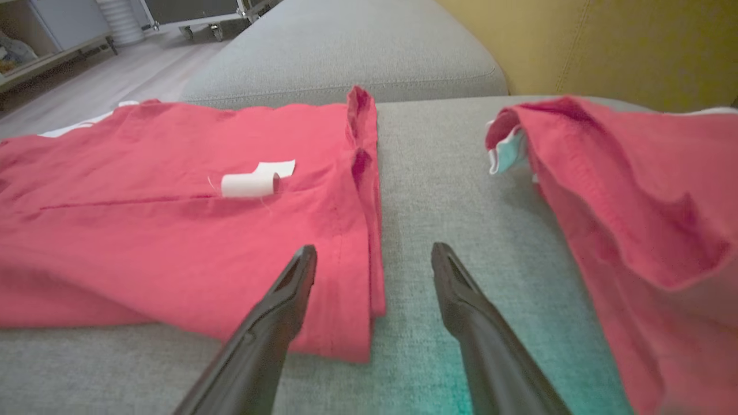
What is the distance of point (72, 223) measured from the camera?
0.496 ft

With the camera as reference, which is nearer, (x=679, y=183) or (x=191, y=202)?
(x=679, y=183)

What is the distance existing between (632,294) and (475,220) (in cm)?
8.0

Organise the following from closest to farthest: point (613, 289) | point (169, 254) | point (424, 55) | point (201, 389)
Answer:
point (201, 389), point (613, 289), point (169, 254), point (424, 55)

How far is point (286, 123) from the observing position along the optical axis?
0.771 feet

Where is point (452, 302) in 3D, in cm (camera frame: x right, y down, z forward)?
(2.4, 2.1, 8.1)

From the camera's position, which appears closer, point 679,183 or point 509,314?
point 679,183

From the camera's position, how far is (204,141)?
0.713 feet

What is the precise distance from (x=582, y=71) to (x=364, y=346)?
1.529 feet

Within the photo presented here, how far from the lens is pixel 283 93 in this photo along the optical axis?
0.418 metres

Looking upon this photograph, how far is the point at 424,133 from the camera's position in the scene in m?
0.217

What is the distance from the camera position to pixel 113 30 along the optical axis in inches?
88.23

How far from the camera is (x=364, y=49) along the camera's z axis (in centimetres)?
45.7

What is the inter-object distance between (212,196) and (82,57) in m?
3.237

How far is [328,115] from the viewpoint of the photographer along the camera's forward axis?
23.5cm

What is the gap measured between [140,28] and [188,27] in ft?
2.095

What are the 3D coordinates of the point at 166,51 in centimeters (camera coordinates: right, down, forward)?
(-149.8, -132.7, 203.9)

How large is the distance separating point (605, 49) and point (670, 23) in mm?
71

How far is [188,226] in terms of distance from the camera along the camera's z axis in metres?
0.146

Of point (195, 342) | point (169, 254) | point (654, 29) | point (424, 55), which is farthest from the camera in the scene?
point (424, 55)

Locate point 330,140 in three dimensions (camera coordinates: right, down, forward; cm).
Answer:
(-2.7, -6.3, 19.8)

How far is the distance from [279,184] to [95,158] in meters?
0.170
